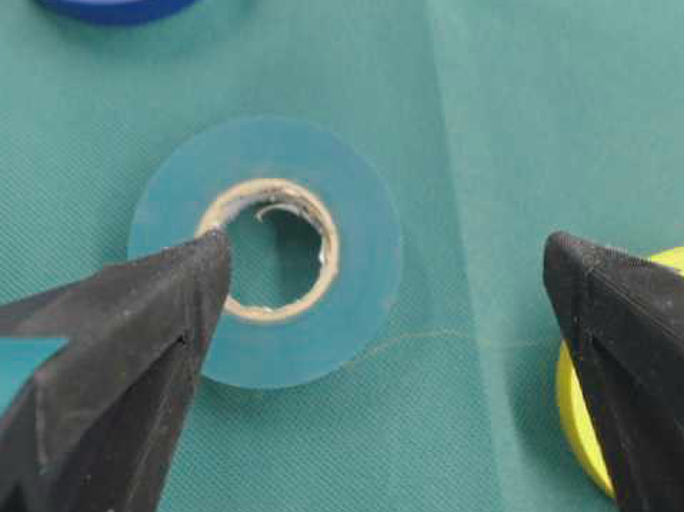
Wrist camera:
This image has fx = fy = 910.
For the log: distance between the teal tape roll at (x=264, y=251) and the spot at pixel (x=119, y=414)?

120 millimeters.

Measure the spot at pixel (x=99, y=49) to the spot at pixel (x=533, y=428), straight line.

163 millimeters.

Using depth, how far is the spot at pixel (x=156, y=174) from the spot at pixel (x=207, y=251)?

99 millimeters.

The teal tape roll at (x=264, y=251) is less than 200 millimeters from camera, true?

No.

